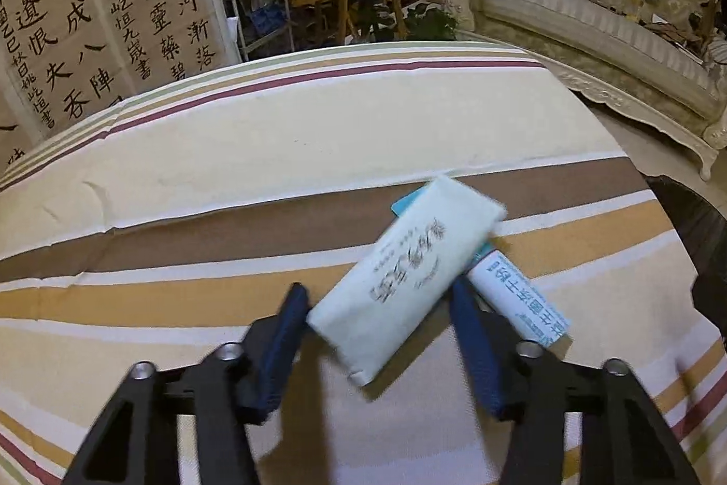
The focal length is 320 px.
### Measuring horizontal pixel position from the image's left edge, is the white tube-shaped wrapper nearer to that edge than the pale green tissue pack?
no

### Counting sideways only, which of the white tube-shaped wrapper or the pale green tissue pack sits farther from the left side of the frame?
the white tube-shaped wrapper

